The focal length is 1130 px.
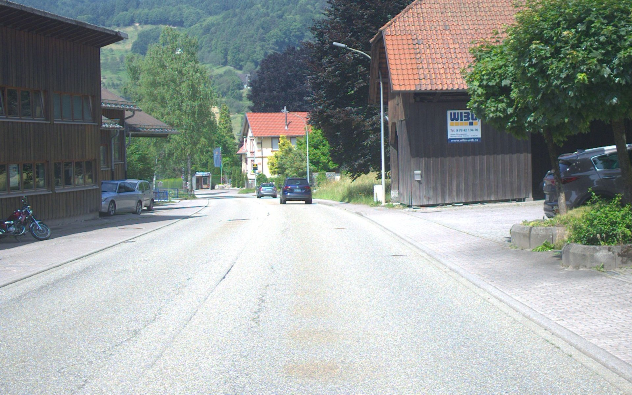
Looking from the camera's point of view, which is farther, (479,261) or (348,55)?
(348,55)

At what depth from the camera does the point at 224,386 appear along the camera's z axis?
821cm

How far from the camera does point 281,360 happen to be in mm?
9380

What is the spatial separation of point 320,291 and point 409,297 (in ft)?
4.13

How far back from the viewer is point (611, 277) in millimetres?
15050

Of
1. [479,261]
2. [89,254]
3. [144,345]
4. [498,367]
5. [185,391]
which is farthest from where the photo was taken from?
[89,254]

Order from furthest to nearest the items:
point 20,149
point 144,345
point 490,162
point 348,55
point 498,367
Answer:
point 348,55 > point 490,162 > point 20,149 > point 144,345 > point 498,367

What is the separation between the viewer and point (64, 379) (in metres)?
8.73

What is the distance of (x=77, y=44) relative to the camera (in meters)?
40.5

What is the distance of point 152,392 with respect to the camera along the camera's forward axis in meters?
7.99

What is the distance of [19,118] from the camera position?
3607cm

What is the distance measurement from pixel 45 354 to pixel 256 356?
1945 millimetres

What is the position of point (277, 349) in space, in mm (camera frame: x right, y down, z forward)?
(-323, 1379, 10030)

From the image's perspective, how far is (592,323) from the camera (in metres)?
11.4

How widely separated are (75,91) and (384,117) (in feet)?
72.1

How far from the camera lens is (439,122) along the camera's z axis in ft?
144

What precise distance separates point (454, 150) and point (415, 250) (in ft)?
69.5

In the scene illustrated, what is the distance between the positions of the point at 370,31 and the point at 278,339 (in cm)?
4872

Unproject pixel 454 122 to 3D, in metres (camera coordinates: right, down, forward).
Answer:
(5.46, -2.76, 43.92)

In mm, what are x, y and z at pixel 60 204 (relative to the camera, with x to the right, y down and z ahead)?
(-8744, 380, 38870)

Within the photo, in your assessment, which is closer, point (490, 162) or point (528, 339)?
point (528, 339)

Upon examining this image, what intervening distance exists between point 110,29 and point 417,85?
1156cm

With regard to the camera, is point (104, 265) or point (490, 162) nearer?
point (104, 265)
